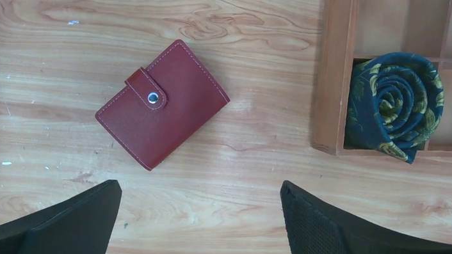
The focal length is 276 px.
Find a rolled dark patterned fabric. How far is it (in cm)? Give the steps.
Pixel: (395, 106)
Edge pixels: (387, 154), (403, 53)
Size in pixels = √((403 - 387)² + (154 - 53)²) = 102 px
Physical size ≈ 8.5 cm
Depth = focal length · physical size / size in pixels = 276 · 8.5 / 102 = 23.0 cm
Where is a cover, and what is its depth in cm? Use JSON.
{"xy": [162, 104], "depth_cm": 24.4}
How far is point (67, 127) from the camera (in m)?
0.270
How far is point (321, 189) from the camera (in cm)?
30.5
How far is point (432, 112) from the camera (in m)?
0.244
